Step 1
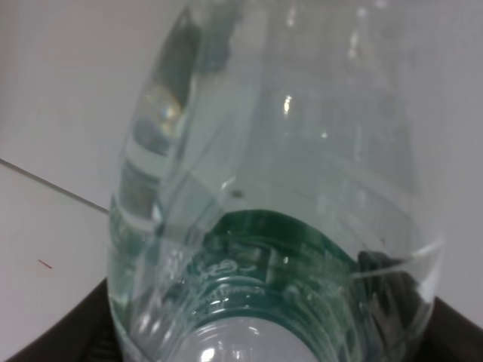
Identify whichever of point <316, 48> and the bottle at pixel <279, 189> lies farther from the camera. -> the bottle at pixel <279, 189>
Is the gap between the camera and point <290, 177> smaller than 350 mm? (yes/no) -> yes
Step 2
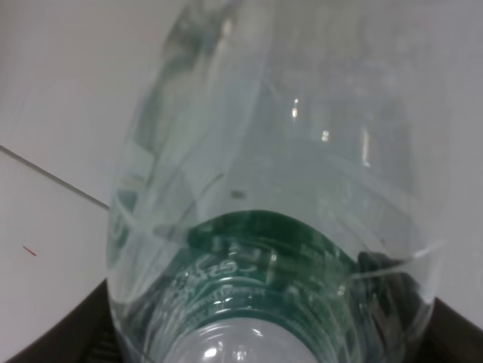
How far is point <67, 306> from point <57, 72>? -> 191 mm
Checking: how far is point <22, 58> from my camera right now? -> 273 mm
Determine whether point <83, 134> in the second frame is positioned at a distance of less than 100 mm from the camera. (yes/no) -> no
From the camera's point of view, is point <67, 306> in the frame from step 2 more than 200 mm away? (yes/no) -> yes
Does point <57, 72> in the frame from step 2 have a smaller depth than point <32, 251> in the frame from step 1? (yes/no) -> yes
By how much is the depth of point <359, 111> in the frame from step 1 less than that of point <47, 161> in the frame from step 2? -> 52 mm
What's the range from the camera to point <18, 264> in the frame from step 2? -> 354 mm
